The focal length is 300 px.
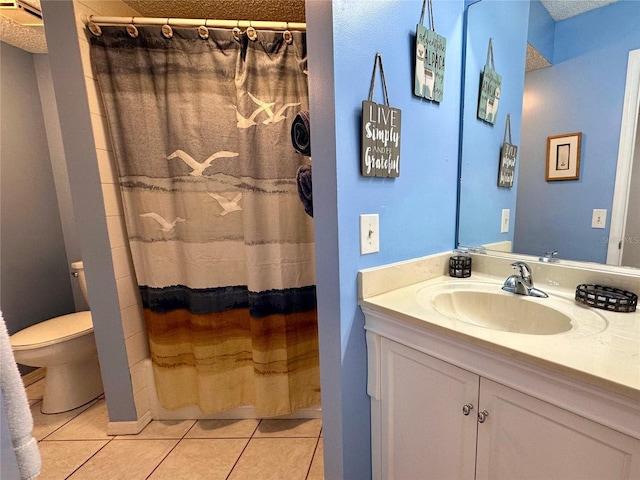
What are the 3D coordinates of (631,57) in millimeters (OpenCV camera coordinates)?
(914, -535, 889)

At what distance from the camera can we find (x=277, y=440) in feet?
5.21

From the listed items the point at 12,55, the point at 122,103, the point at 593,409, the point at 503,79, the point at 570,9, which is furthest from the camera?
the point at 12,55

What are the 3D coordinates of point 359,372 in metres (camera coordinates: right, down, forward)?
(0.13, 0.45, 1.04)

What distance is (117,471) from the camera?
1.41 metres

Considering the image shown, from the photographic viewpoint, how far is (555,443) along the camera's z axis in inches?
25.8

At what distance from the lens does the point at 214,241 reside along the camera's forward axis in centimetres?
159

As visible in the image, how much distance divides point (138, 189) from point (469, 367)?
1616mm

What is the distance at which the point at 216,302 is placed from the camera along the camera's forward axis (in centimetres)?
163

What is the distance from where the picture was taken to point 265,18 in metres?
1.79

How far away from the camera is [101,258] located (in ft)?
4.88

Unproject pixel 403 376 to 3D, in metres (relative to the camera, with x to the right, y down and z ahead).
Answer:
(0.26, 0.43, 0.95)

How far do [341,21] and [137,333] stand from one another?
1743 mm

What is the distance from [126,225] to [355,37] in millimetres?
1398

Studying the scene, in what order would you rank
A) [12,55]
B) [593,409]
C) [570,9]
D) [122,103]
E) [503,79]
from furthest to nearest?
[12,55] > [122,103] > [503,79] > [570,9] > [593,409]

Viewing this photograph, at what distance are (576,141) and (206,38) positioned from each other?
5.21ft

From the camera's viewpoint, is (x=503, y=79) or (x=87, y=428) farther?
(x=87, y=428)

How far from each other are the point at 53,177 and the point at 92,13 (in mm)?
1415

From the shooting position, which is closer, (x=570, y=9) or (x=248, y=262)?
(x=570, y=9)

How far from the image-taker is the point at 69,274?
240 centimetres

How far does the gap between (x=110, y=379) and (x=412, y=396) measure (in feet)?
5.10

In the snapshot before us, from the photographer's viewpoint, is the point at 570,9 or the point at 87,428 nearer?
the point at 570,9

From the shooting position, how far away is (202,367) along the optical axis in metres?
1.66
